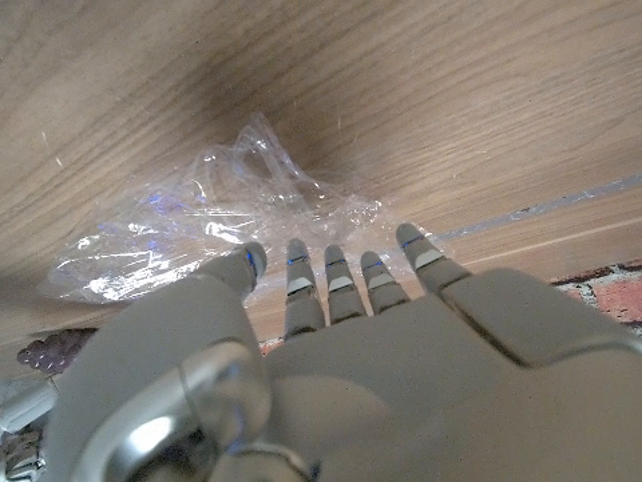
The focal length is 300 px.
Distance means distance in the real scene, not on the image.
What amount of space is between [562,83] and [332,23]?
0.13 m

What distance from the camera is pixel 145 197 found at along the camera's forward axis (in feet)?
0.56

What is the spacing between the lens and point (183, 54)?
0.394 feet

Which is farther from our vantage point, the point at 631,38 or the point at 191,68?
the point at 631,38

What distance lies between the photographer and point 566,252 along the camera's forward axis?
1.273 ft

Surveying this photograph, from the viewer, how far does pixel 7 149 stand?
144 mm

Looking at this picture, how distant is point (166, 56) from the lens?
12.0 centimetres

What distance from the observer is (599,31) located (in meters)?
0.14

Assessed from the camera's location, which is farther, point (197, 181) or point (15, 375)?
point (15, 375)

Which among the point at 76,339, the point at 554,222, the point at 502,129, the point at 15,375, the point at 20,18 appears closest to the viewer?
the point at 20,18

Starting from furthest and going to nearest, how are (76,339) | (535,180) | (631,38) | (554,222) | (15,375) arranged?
(15,375)
(76,339)
(554,222)
(535,180)
(631,38)

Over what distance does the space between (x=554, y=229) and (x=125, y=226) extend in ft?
1.29

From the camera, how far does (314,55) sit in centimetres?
13.0

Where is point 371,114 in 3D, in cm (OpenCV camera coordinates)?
(2.6, -6.1, 16.1)

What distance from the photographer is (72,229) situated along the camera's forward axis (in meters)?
0.20

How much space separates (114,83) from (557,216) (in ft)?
1.18

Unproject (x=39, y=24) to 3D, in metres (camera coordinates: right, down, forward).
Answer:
(-0.102, -0.072, 0.103)

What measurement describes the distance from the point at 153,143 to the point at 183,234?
0.06m

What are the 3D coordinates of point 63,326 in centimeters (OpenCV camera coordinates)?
(-35.8, 10.8, 38.7)

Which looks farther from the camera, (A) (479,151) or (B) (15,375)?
(B) (15,375)

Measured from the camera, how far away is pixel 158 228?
18.3cm

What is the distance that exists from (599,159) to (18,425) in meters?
0.43

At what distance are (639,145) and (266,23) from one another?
0.26 meters
